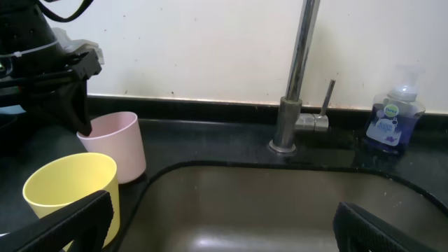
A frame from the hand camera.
Q: which is further from the gripper's fingertips, the soap bottle at x=395, y=115 or the pink cup at x=115, y=143? select one.
(A) the pink cup
(B) the soap bottle
A: B
Q: Compared with the tap at x=301, y=77, which side is the soap bottle at x=395, y=115 on in the image, left or right?
(A) right
(B) left
A: A
Q: Down or up in the picture: which way must the tap at x=301, y=77 go to end up at the soap bottle at x=395, y=115?
(A) up
(B) down
A: B
